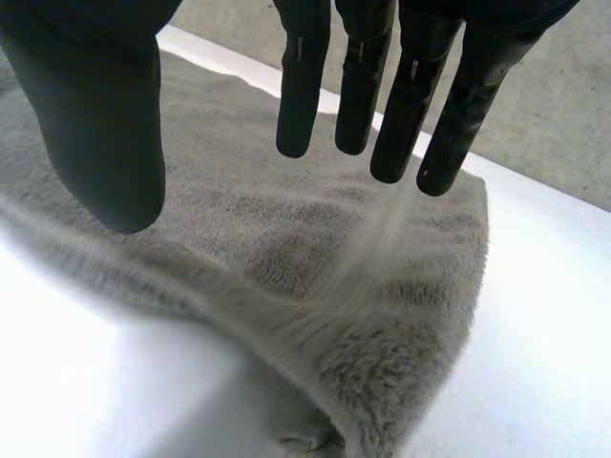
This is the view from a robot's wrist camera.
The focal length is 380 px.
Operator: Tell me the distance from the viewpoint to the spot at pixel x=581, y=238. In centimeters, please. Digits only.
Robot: 46.5
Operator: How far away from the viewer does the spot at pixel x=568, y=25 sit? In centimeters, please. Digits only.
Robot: 49.3
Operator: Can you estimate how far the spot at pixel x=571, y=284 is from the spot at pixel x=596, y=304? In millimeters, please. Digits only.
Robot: 28
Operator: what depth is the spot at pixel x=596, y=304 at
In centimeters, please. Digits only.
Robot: 38.1
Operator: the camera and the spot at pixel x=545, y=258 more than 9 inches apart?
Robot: yes
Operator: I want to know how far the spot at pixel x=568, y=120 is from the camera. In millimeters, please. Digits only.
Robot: 525
